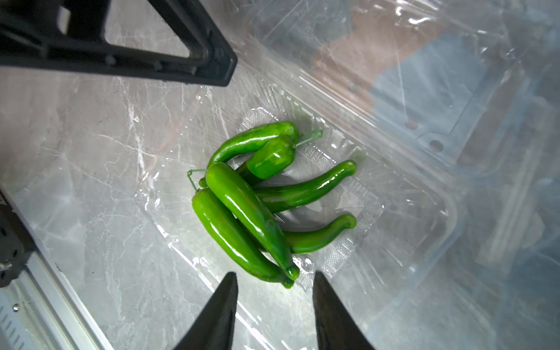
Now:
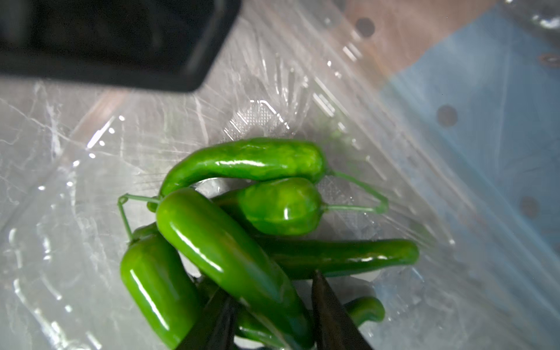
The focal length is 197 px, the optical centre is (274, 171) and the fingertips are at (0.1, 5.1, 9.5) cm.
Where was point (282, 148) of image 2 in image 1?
[271, 125]
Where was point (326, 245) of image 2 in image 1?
[306, 182]
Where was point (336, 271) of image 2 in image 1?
[313, 195]
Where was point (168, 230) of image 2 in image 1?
[211, 183]
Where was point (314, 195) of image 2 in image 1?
[288, 141]
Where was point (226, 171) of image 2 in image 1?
[242, 148]
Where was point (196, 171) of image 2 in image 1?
[226, 152]
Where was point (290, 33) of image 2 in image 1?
[271, 70]
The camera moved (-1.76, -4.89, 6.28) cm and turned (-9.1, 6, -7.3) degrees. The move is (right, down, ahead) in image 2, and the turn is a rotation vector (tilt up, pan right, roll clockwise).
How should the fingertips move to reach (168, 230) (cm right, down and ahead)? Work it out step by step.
Same point in image 1: (211, 183)
Lens distortion: small
With the camera's turn undone = (211, 183) rotated by (9.1, -6, 7.3) degrees = (188, 142)
Parallax in y = 142 - 230 = -88 px
Pixels from centre = 142 - 171 = -29 px
Depth = (focal length · move down - pixels from centre · move ahead) / parallax = (197 · (-4.89) - (-29) · 6.28) / (-88) = (-963.33 - (-182.12)) / (-88) = -781.21 / (-88) = 8.9 cm
Right of the camera ≈ -4.8 cm
Down from the camera ≈ 2.5 cm
Offset = (right, down, depth) - fingertips = (-4.8, 2.5, 8.9) - (0.1, 5.1, 9.5) = (-4.9, -2.6, -0.6) cm
Between the fingers? no
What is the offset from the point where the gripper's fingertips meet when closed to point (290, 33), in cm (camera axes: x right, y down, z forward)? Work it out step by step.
Same point in image 1: (271, 70)
Lens distortion: small
With the camera's turn undone = (271, 70) rotated by (9.1, -6, 7.3) degrees = (265, 25)
Parallax in x = 265 - 290 = -25 px
Pixels from centre = 265 - 274 = -9 px
Depth = (focal length · move right - pixels from centre · move ahead) / parallax = (197 · (-1.76) - (-9) · 6.28) / (-25) = (-346.72 - (-56.52)) / (-25) = -290.2 / (-25) = 11.6 cm
Right of the camera ≈ 1.0 cm
Down from the camera ≈ -7.6 cm
Offset = (right, down, depth) - fingertips = (1.0, -7.6, 11.6) - (0.1, 5.1, 9.5) = (0.9, -12.7, 2.1) cm
Between the fingers? no
